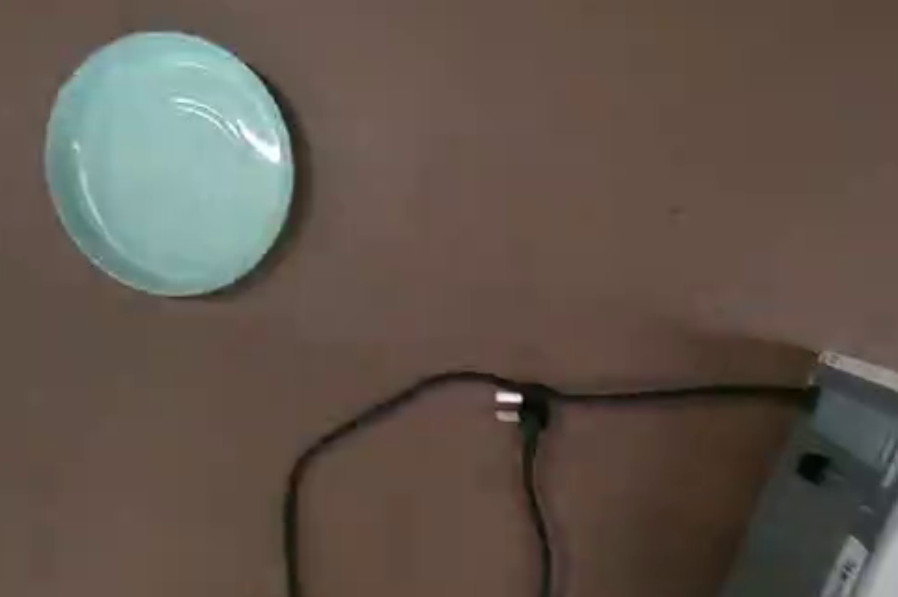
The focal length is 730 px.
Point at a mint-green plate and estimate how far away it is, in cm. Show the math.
Pixel: (168, 140)
Endpoints: (76, 70), (262, 256)
Apparent size = sqrt((262 - 76)**2 + (256 - 70)**2) = 263 px
Physical size ~ 18.0 cm
Distance = focal length * physical size / apparent size = 730 * 18.0 / 263 = 50.0 cm
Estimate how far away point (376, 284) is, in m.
0.524
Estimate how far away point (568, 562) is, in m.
0.551
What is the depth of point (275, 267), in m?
0.524
